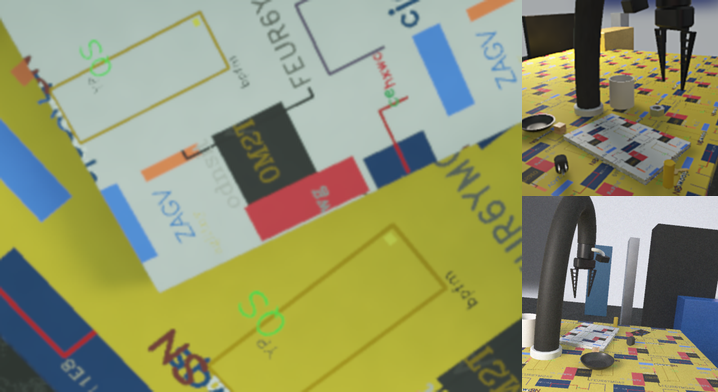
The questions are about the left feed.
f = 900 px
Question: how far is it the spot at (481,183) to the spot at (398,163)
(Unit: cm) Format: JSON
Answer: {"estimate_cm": 3.3}

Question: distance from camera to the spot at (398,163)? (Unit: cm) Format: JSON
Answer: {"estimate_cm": 28.6}

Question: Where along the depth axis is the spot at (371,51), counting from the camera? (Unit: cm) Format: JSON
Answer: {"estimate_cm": 27.6}

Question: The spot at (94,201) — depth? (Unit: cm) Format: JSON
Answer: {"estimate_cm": 30.2}

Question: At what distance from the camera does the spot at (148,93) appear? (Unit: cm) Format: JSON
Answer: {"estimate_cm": 28.1}

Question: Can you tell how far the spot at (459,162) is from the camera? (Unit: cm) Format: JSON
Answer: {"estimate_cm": 29.6}

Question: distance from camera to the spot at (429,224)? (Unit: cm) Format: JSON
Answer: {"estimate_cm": 30.3}

